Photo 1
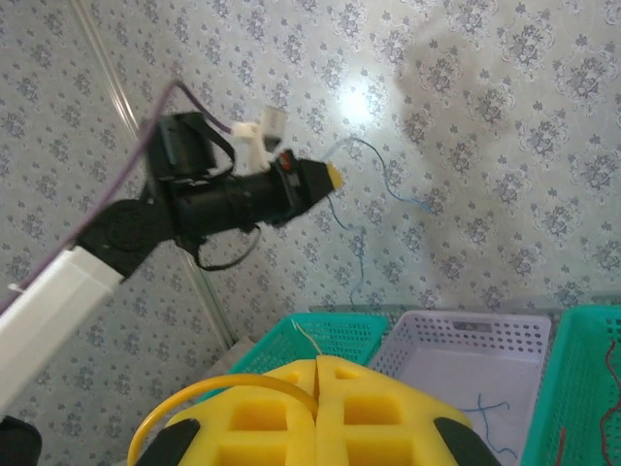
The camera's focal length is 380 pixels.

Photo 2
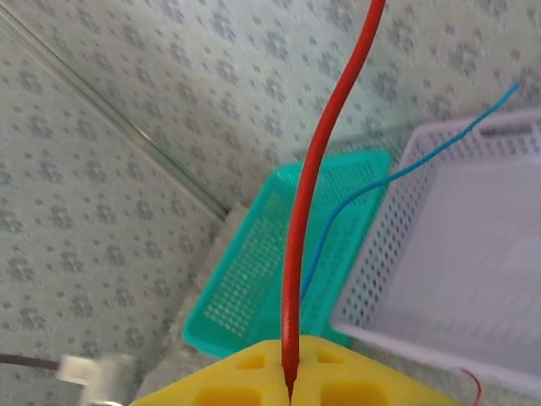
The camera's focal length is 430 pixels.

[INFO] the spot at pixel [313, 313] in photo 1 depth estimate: 823 mm
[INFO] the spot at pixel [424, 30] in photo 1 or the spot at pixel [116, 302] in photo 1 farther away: the spot at pixel [116, 302] in photo 1
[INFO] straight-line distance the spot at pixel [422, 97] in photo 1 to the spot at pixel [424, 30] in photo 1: 95 mm
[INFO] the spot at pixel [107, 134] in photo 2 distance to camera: 906 mm
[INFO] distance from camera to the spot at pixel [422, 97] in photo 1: 599 mm
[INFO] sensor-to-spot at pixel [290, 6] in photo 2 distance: 580 mm
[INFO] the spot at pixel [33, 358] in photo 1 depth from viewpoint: 317 mm
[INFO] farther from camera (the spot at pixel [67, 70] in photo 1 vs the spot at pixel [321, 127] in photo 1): the spot at pixel [67, 70] in photo 1
